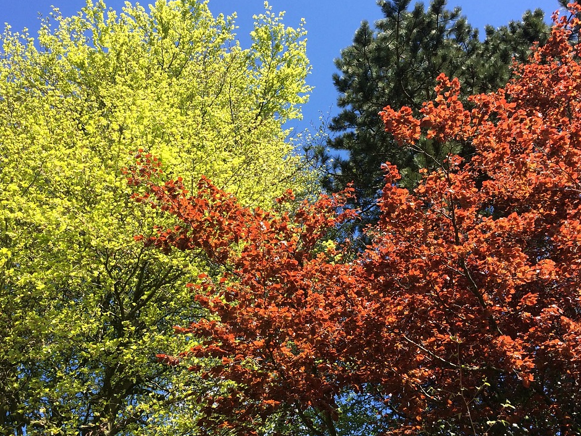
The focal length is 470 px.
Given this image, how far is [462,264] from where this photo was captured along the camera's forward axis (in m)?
5.17

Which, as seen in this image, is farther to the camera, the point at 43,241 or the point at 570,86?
the point at 43,241

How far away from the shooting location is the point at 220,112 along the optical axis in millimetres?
11618

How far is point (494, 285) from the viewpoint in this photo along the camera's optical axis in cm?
517

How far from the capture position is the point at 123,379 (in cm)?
857

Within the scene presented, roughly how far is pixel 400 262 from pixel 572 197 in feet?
7.91

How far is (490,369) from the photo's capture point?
542cm

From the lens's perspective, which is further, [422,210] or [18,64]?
[18,64]

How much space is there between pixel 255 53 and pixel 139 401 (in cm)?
1040

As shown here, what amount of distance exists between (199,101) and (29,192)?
5295 mm

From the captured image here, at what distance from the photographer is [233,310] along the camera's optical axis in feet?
17.1

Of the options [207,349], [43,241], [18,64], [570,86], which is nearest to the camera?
[207,349]

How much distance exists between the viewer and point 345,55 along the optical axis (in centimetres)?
1303

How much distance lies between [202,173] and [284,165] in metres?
4.50

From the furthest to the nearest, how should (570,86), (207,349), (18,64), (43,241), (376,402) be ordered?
(18,64)
(376,402)
(43,241)
(570,86)
(207,349)

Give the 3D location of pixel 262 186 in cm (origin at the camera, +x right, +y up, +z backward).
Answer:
(-64, 72, -1079)

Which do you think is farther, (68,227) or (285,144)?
(285,144)

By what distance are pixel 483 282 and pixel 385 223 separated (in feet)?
3.97

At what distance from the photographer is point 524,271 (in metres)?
4.97

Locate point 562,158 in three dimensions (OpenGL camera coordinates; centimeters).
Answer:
(312, 68, -566)

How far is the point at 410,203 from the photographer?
17.6 ft

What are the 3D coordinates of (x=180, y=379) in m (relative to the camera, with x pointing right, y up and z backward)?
(-1.78, -2.62, -7.59)

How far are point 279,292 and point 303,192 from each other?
8299 mm
